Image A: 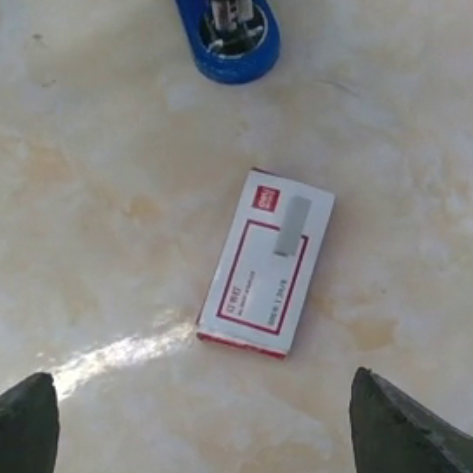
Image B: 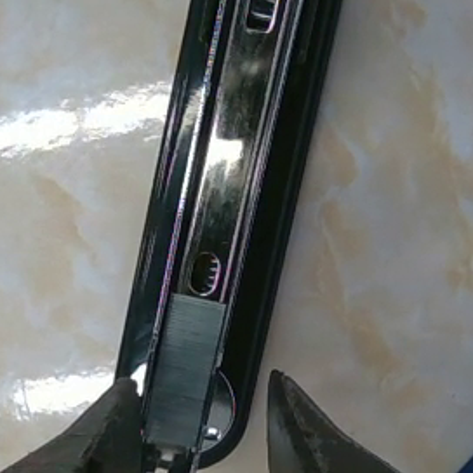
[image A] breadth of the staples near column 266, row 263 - 37 mm
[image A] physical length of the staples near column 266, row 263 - 72 mm
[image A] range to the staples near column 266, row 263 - 279 mm
